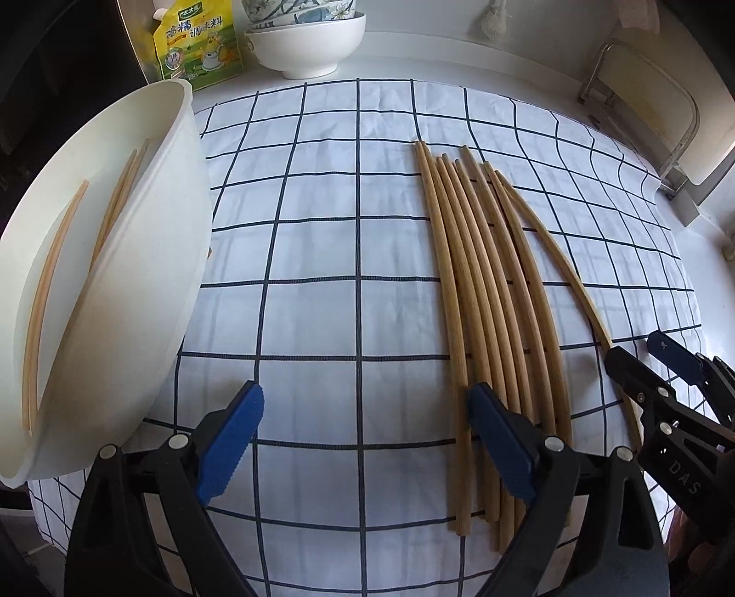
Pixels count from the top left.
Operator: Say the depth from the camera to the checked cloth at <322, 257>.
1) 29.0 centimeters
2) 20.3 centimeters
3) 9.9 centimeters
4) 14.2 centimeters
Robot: 4
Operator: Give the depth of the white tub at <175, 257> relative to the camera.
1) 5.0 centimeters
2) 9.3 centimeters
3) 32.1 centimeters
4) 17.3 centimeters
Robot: 2
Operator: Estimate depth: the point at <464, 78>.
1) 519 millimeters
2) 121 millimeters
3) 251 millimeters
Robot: 3
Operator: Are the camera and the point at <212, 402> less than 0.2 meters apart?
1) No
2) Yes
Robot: 2
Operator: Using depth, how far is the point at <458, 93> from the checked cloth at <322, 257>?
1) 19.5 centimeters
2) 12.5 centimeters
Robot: 1
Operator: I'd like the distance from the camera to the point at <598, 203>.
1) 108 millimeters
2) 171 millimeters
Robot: 2
